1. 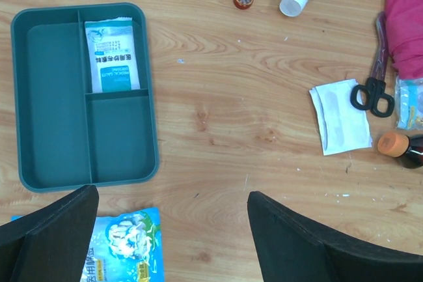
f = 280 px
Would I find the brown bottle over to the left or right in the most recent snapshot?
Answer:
Right.
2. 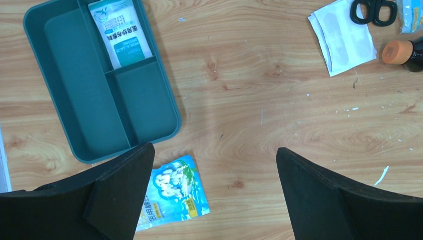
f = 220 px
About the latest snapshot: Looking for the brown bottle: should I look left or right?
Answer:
Right.
